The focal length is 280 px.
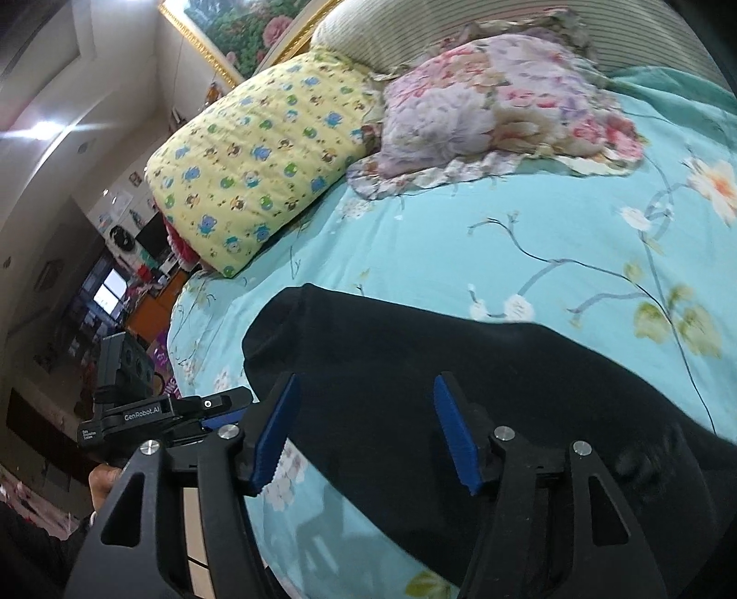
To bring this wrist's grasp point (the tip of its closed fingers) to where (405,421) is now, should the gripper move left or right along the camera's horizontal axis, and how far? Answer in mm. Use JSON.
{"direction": "right", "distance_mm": 27}

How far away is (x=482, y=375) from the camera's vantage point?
0.576ft

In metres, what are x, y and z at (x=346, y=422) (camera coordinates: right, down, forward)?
(-0.016, 0.094, 0.212)

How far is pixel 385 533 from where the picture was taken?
0.143 meters

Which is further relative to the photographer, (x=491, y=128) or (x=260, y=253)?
(x=260, y=253)

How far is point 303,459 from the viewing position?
22.0 cm

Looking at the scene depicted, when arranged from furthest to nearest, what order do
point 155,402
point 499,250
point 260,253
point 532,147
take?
point 260,253
point 532,147
point 499,250
point 155,402

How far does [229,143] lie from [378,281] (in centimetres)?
41.6

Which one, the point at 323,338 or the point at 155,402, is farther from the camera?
the point at 323,338

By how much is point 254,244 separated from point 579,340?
50.9 centimetres

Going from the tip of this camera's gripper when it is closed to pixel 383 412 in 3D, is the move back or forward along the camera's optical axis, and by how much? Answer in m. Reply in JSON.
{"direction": "forward", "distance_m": 0.074}

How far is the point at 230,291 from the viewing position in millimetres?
464

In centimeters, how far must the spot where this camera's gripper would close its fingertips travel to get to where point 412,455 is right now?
8.2

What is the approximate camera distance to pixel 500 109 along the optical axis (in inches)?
10.82

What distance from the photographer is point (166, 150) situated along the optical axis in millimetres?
434

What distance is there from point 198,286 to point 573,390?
1.920 feet

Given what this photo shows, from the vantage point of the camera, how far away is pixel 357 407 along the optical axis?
0.216 m

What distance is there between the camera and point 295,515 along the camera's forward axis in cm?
18.5

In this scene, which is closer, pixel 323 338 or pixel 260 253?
pixel 323 338

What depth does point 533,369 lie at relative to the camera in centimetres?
15.5

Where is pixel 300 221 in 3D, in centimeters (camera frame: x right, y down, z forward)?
(-13.2, -16.5, 54.2)

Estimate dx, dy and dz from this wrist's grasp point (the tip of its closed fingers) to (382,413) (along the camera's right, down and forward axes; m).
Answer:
(0.010, 0.046, 0.073)

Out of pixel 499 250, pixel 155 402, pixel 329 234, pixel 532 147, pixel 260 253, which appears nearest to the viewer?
pixel 155 402

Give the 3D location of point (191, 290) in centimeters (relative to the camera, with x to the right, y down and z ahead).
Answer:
(-35.1, -2.8, 49.2)

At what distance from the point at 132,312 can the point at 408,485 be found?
2500 millimetres

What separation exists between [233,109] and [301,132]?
177 mm

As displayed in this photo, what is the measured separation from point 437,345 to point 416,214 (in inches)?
8.36
